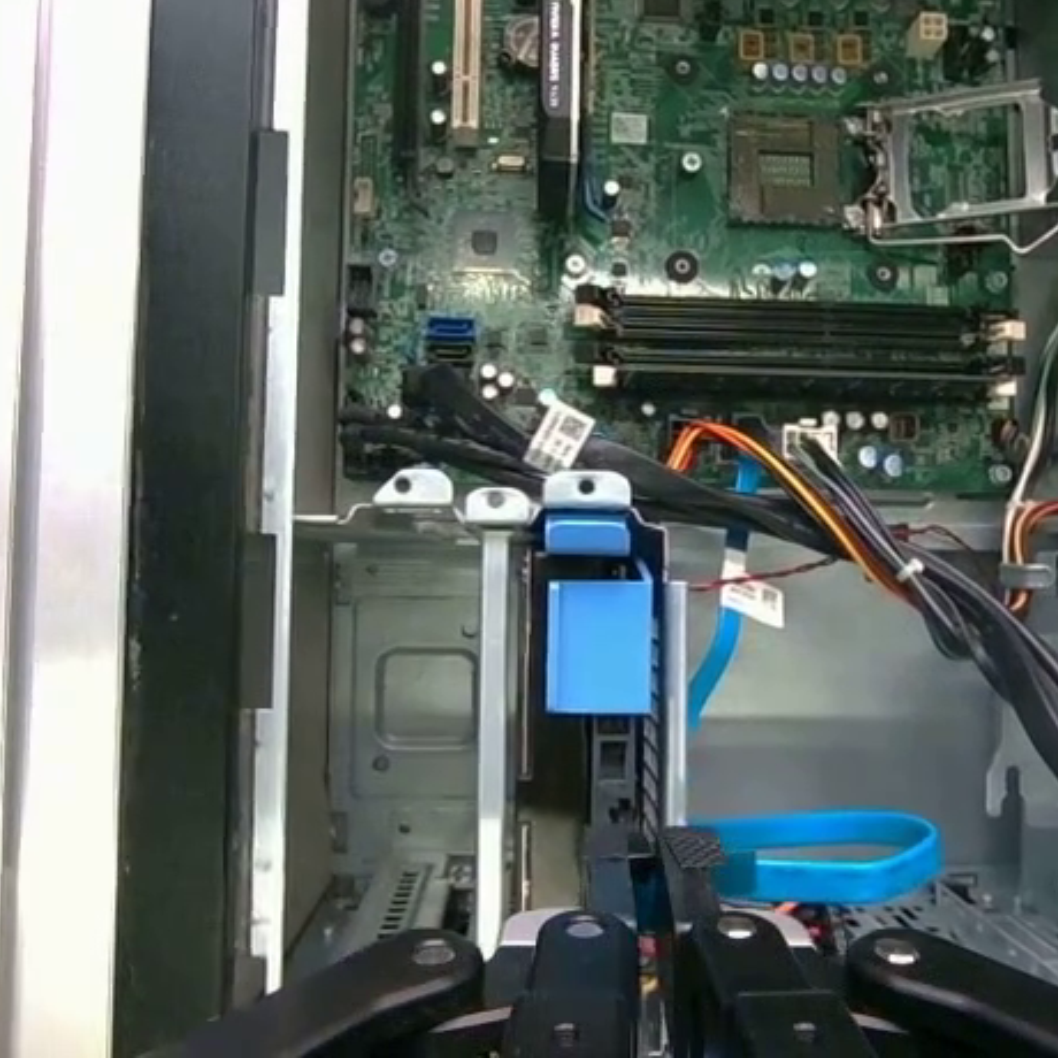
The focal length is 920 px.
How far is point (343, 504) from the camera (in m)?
0.315
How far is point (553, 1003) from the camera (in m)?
0.095
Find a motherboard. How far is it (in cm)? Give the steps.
Location: (615, 166)
Edges: (346, 224), (964, 224)
Apparent size = 964 − 346 = 618 px
Actual size ≈ 22.3 cm
Distance from the camera = focal length × actual size ÷ apparent size = 920 × 22.3 ÷ 618 = 33.2 cm
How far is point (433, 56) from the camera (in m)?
0.323
